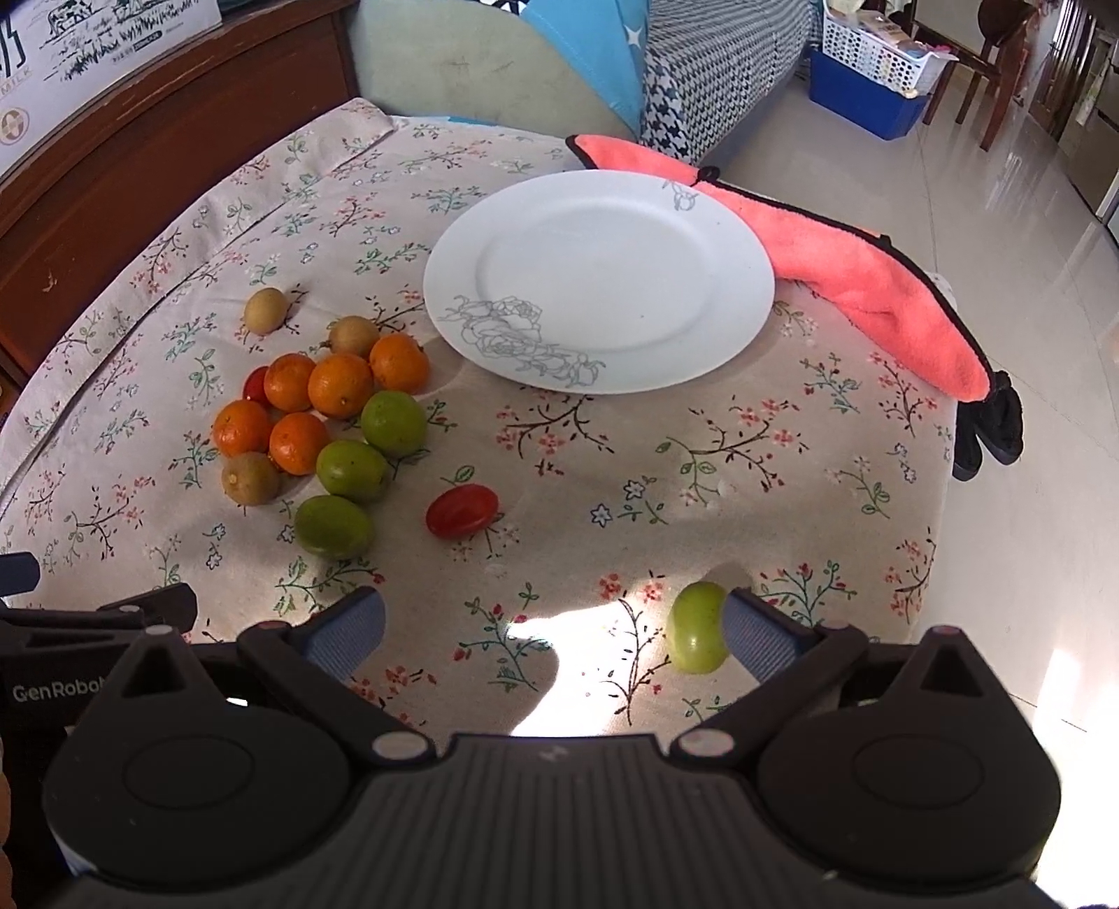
Input: Would the green fruit seen at (x=693, y=633) have to shift left in the image to move horizontally toward the red cherry tomato seen at (x=464, y=509)?
Output: yes
Input: Of the red cherry tomato seen at (x=464, y=509) or the green fruit seen at (x=693, y=633), which would a left-moving sweep hit last?
Output: the red cherry tomato
